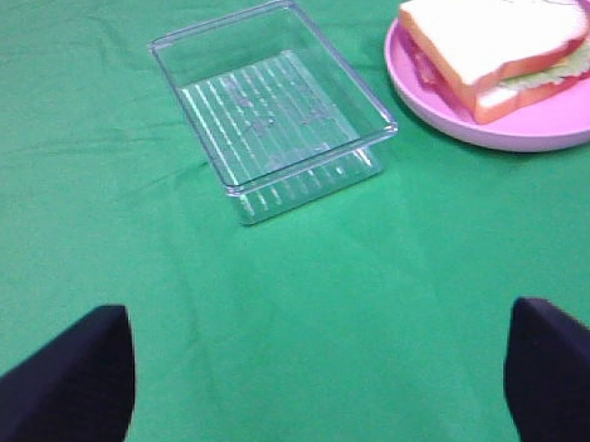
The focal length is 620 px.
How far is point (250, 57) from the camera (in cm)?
56.7
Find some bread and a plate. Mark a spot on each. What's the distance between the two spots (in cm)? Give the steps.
Bread: at (488, 32), depth: about 50.2 cm
Plate: at (573, 117), depth: about 49.8 cm
Difference across the image: about 9.6 cm
Depth difference = 50.2 - 49.8 = 0.4 cm
Distance = sqrt(difference across the image^2 + depth difference^2) = sqrt(9.6^2 + 0.4^2) = 9.6 cm
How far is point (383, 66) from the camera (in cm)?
55.8
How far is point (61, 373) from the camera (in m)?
0.09
